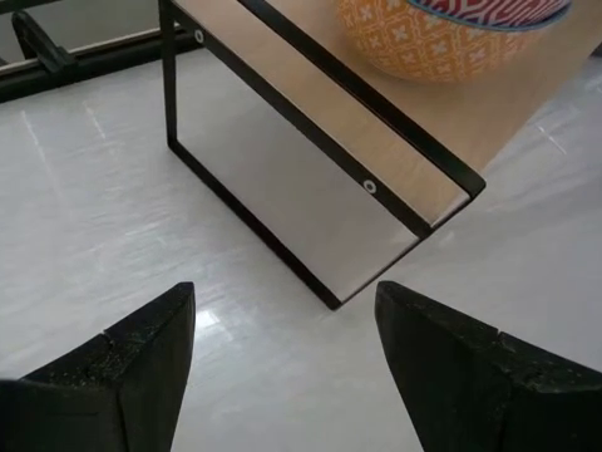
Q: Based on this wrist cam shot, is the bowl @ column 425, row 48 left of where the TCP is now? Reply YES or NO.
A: NO.
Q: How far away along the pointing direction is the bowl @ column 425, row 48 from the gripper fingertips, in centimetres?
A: 13.2
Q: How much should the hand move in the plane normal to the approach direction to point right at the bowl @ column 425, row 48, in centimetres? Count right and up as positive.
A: 8.1, 7.3
